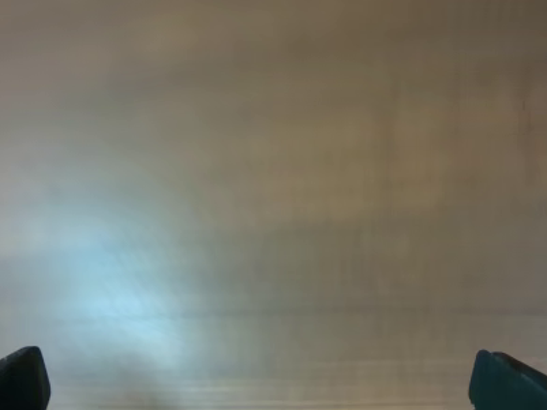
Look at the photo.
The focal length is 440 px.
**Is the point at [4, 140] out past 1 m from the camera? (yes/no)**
no

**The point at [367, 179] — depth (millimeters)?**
approximately 369 mm

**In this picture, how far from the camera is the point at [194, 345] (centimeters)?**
approximately 36.2 cm

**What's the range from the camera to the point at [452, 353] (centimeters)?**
approximately 31.1 cm

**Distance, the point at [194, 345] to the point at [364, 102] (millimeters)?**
approximately 254 mm

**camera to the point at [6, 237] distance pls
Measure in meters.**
approximately 0.450 m

